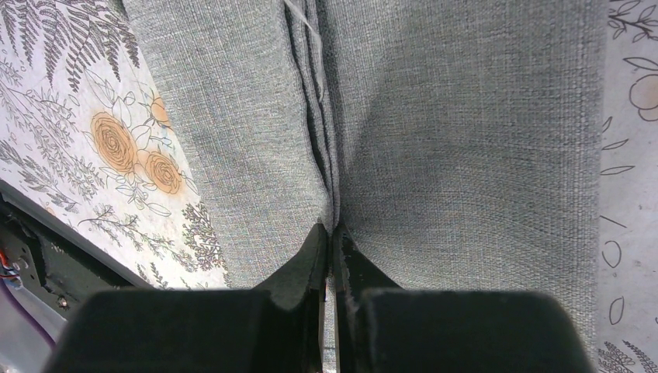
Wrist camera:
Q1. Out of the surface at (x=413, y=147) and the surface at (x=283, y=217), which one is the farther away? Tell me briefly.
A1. The surface at (x=283, y=217) is further away.

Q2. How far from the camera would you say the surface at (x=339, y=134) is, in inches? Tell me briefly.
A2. It's 5.1 in away.

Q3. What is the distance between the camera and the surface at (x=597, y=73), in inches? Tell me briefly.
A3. 3.5 in, roughly.

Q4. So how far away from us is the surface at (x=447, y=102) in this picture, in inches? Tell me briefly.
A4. That's 4.3 in.

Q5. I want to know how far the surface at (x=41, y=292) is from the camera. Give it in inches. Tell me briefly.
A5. About 14.3 in from the camera.

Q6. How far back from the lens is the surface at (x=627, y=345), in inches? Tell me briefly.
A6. Approximately 4.9 in.

